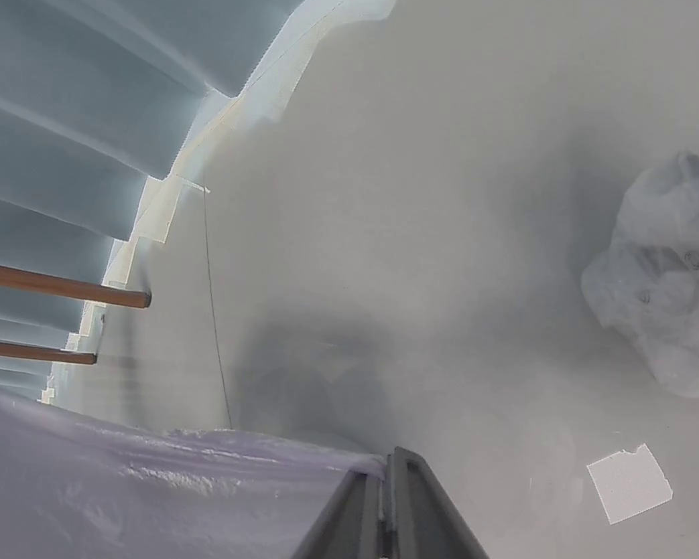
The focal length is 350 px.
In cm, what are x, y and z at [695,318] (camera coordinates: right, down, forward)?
(14.8, 1.6, 10.4)

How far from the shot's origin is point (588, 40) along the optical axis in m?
0.205

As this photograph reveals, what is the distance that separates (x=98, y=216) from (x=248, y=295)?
1.377 feet

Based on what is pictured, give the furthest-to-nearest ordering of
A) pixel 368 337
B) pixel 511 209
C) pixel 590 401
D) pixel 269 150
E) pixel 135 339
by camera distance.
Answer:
pixel 135 339 → pixel 269 150 → pixel 368 337 → pixel 511 209 → pixel 590 401

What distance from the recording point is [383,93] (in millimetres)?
328

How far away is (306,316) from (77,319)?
809 mm

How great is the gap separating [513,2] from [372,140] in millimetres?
199

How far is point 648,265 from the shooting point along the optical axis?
125mm

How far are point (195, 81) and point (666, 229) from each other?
615 mm

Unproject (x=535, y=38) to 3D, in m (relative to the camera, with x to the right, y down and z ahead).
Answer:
(0.154, -0.210, 0.235)

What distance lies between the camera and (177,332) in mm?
471

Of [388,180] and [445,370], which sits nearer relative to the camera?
[445,370]

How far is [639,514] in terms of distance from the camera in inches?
5.09

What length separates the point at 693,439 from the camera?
12.2 centimetres

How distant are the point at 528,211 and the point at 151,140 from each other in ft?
1.809

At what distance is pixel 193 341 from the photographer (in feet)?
1.441

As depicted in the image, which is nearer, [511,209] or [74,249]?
[511,209]

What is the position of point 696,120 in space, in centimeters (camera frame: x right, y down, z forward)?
(22.5, -10.9, 14.8)

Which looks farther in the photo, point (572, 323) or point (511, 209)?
point (511, 209)

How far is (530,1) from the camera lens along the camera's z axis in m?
0.245

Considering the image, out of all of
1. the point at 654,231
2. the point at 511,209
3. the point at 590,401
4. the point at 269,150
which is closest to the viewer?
the point at 654,231

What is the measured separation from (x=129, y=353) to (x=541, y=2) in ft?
2.566

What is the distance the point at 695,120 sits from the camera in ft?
0.487
